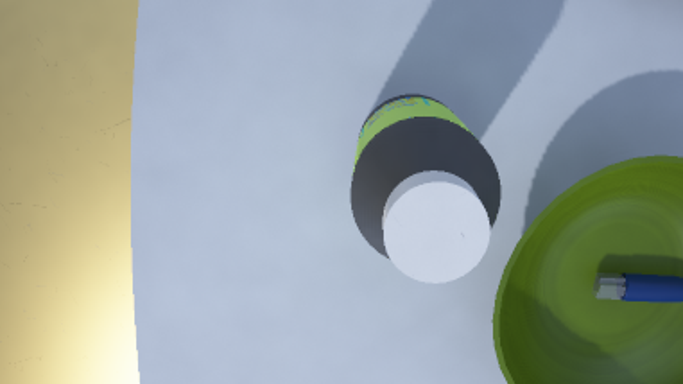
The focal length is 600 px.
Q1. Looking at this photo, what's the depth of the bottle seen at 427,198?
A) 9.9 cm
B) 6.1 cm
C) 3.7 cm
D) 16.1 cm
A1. D

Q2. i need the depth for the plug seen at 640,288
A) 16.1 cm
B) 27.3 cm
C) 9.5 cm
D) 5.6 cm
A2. B

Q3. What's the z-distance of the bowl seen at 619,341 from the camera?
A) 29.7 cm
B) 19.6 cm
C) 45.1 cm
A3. A

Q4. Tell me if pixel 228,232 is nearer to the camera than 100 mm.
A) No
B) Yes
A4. A

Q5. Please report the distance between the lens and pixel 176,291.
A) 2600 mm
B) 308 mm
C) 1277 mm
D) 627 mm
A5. B

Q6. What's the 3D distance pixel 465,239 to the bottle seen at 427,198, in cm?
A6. 1.6 cm

